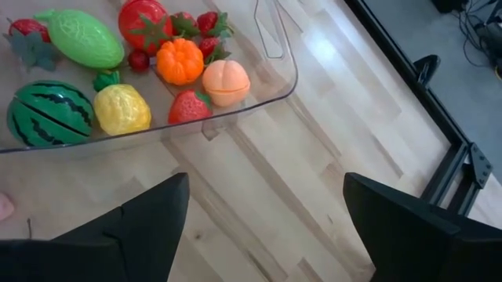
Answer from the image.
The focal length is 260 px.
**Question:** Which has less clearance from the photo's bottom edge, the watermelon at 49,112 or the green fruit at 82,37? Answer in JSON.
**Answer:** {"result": "the watermelon"}

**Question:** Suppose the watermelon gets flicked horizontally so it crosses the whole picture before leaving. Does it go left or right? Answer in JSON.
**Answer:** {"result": "right"}

